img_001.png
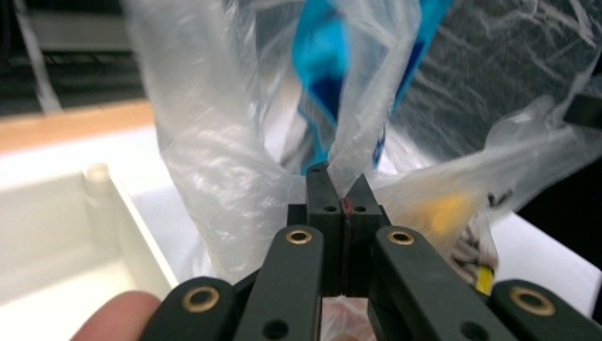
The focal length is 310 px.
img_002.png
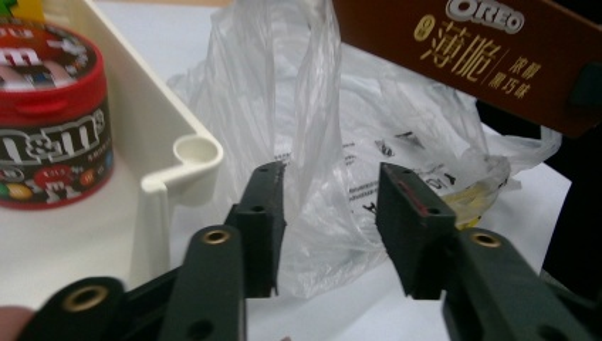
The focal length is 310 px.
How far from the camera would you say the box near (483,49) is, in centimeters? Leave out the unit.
15.8

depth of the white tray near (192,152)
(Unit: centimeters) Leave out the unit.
12.0

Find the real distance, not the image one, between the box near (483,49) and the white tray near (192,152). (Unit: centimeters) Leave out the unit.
15.2

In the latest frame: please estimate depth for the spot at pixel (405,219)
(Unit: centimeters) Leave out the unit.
8.4

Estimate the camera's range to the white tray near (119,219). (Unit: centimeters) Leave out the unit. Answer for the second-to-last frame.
23.3

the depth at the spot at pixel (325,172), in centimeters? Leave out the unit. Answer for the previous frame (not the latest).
11.0

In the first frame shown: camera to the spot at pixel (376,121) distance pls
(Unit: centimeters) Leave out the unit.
10.5

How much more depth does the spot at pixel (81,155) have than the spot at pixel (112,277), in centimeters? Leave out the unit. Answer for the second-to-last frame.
9.5

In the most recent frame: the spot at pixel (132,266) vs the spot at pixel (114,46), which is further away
spot at pixel (114,46)

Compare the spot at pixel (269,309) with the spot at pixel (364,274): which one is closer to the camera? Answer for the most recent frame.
spot at pixel (269,309)

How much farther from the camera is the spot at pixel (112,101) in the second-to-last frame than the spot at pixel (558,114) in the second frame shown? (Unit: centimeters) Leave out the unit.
132.4

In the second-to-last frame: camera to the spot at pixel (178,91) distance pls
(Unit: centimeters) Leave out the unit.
13.3

